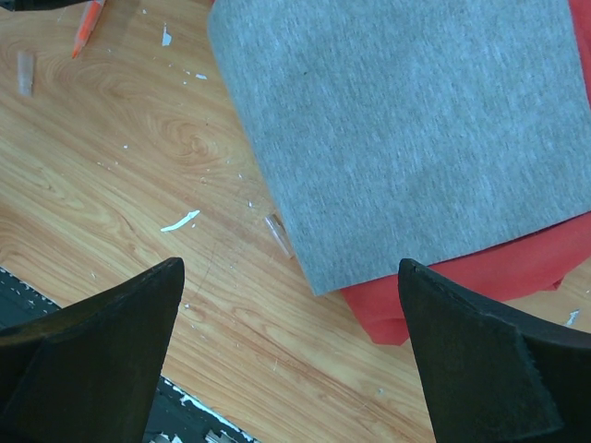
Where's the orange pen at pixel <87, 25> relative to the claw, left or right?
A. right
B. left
B. left
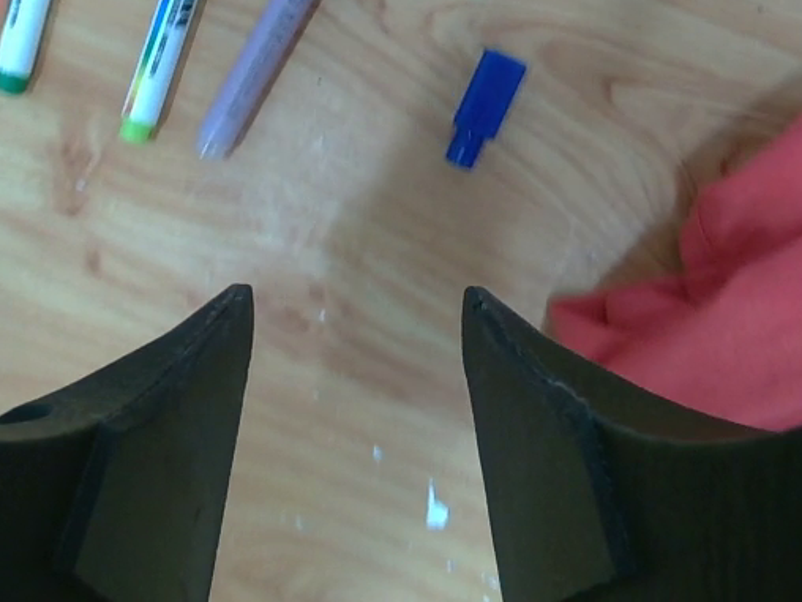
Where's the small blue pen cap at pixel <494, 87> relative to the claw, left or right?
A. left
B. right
B. right
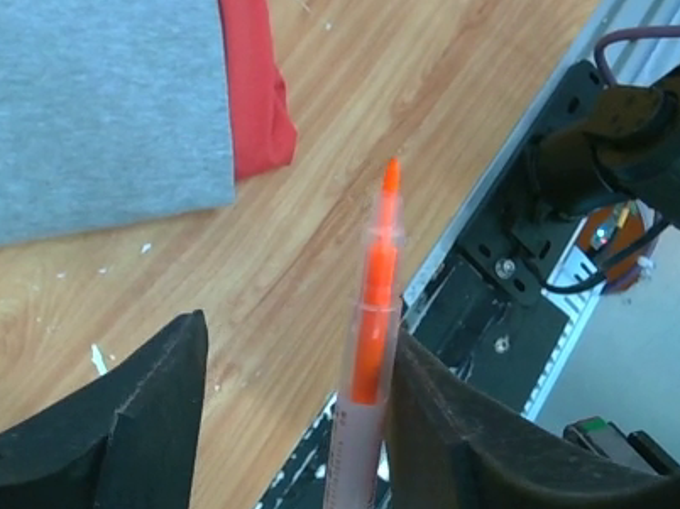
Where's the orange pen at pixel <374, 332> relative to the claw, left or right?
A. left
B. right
B. right
